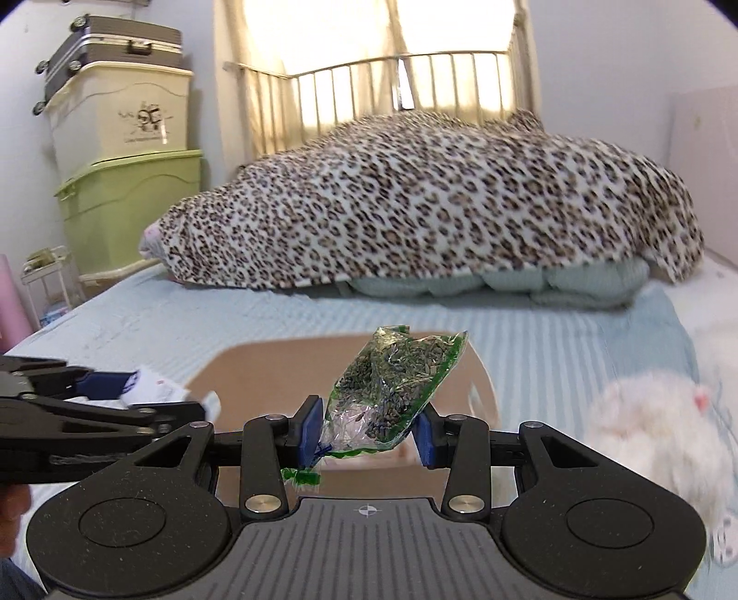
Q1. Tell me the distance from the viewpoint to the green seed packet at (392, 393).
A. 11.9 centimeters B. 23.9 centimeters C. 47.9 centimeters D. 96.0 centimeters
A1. A. 11.9 centimeters

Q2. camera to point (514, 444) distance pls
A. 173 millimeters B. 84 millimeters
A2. B. 84 millimeters

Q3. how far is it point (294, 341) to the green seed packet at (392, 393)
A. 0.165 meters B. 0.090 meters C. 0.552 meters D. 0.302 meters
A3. D. 0.302 meters

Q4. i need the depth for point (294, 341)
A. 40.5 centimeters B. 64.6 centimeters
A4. A. 40.5 centimeters

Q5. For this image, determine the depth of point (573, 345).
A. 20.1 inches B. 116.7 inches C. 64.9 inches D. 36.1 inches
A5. A. 20.1 inches

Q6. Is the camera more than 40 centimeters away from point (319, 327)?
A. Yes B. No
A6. A. Yes

